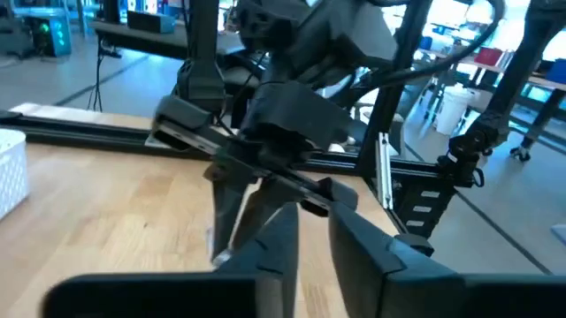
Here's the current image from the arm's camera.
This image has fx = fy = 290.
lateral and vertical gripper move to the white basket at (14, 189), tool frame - Left: 34.9 cm / down: 9.8 cm.
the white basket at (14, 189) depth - 35.5 cm.
